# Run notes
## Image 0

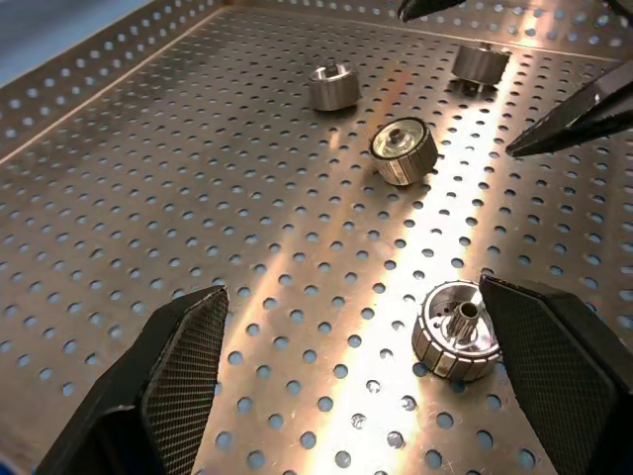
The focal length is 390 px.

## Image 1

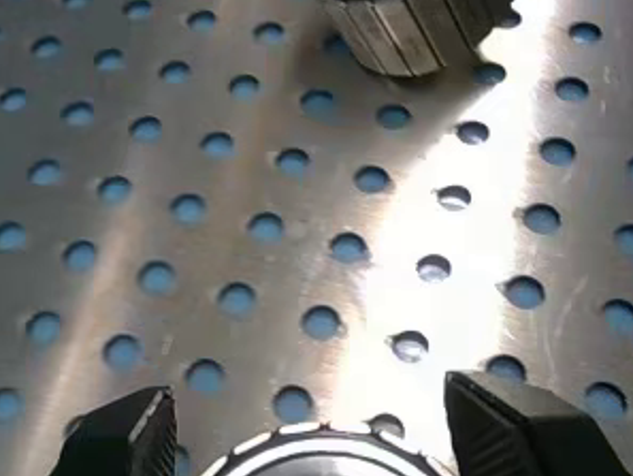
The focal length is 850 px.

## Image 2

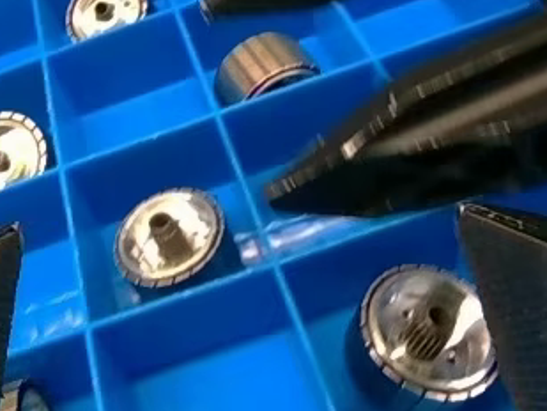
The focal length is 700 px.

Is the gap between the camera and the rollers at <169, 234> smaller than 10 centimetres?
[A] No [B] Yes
[A] No
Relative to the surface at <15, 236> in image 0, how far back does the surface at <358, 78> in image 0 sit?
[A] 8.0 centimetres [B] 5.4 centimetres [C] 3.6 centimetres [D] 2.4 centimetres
[A] 8.0 centimetres
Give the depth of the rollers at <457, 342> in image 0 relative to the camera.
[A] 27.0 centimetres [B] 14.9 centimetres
[B] 14.9 centimetres
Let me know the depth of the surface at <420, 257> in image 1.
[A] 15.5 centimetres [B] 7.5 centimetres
[A] 15.5 centimetres
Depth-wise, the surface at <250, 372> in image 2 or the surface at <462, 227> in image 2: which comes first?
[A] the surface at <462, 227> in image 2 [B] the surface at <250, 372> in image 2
[A] the surface at <462, 227> in image 2
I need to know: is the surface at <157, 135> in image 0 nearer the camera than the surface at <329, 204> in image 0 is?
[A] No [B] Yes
[A] No
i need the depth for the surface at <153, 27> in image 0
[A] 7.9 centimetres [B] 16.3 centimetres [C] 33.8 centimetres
[C] 33.8 centimetres
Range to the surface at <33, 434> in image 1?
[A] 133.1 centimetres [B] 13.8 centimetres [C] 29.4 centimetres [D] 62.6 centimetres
[B] 13.8 centimetres
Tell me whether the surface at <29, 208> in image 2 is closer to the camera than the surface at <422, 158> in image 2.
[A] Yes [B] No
[B] No
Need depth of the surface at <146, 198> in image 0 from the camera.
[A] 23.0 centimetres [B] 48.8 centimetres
[A] 23.0 centimetres
